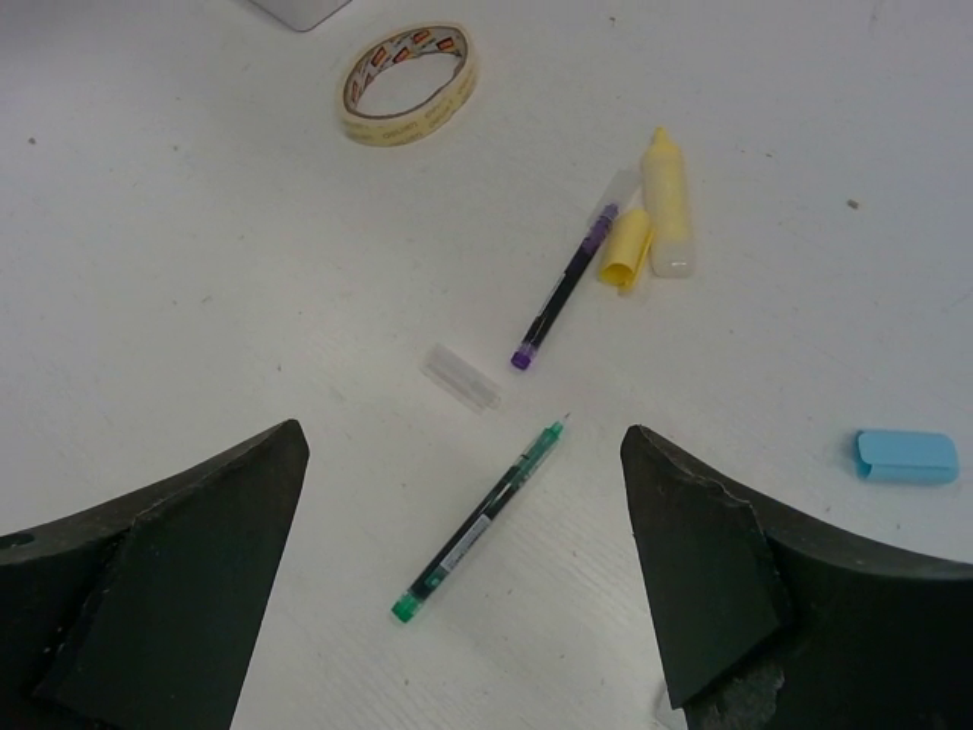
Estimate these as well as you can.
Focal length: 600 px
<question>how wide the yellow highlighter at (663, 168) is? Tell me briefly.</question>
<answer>The yellow highlighter at (663, 168) has a width of 22 millimeters.</answer>
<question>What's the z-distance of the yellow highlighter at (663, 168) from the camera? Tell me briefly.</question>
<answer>The yellow highlighter at (663, 168) has a depth from the camera of 342 millimeters.</answer>
